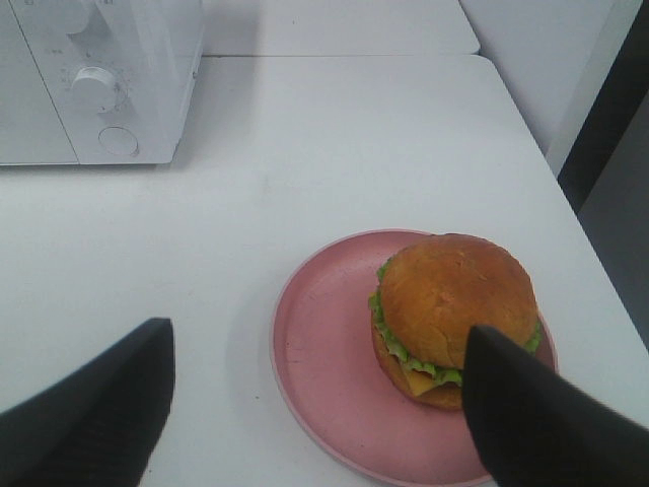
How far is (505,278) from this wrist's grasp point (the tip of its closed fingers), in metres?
0.233

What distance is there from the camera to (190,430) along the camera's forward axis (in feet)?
1.159

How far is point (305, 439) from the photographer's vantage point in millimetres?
349

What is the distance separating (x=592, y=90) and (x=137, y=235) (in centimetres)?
48.1

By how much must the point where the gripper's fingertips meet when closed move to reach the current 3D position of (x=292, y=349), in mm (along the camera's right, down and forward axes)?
(-25, 64, 267)

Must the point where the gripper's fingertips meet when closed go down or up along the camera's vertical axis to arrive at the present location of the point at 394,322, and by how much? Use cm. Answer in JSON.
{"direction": "down", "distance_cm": 3.1}

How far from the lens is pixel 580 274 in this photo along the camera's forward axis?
0.450 metres

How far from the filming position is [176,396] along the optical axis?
0.369m

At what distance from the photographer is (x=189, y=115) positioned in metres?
0.604

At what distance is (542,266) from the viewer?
1.494ft

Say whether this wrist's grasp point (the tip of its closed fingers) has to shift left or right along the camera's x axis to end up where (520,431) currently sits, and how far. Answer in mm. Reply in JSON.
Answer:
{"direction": "right", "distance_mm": 35}

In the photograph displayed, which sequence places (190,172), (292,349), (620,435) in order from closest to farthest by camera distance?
(620,435) < (292,349) < (190,172)

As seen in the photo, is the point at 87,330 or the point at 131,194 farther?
the point at 131,194

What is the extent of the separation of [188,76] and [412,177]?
0.284m

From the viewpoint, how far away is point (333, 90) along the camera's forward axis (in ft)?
2.115

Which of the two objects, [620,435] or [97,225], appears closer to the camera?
[620,435]

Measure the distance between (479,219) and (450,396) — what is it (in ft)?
0.670

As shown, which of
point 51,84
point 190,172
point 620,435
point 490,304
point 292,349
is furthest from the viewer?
point 190,172

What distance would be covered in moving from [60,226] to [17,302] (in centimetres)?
8.6

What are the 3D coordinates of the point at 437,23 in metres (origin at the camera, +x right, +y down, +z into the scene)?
(0.169, -0.302, 0.767)

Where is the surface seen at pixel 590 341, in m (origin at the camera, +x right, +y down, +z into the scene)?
(0.210, 0.092, 0.404)

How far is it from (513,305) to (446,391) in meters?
0.074

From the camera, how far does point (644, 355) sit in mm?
396

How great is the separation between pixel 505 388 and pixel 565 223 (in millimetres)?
442

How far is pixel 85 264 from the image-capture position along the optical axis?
0.452 m

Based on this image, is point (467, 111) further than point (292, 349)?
Yes

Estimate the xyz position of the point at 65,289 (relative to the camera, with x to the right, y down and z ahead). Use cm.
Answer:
(-22.0, 5.4, 43.3)
